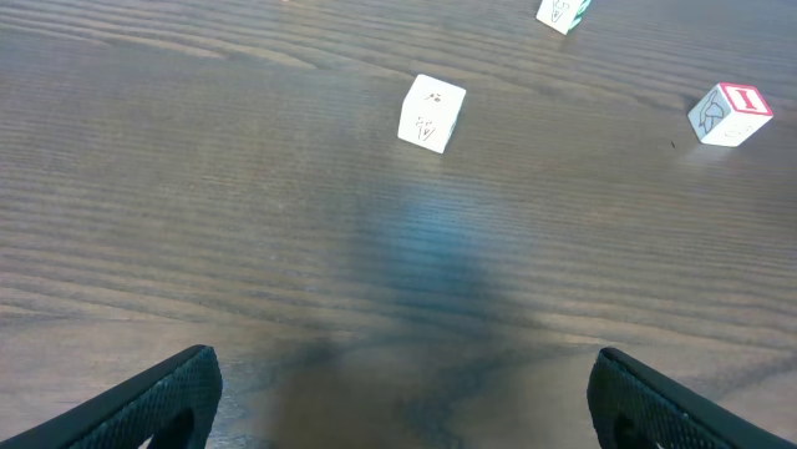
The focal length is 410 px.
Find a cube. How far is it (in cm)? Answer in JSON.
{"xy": [731, 111], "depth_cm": 26.7}
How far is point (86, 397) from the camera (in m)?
0.16
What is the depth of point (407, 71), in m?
0.29
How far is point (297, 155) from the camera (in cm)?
23.7
